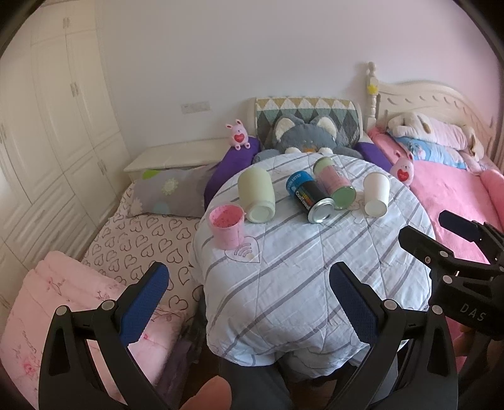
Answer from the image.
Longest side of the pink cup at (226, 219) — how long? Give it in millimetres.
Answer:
83 millimetres
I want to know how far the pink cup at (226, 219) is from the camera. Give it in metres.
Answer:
0.353 metres
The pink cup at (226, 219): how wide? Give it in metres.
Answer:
0.056 metres
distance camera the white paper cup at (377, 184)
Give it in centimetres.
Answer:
35.8 centimetres
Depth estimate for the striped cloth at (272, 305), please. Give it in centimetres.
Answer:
26.6 centimetres
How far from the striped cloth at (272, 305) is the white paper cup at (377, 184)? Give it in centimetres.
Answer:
33.1 centimetres
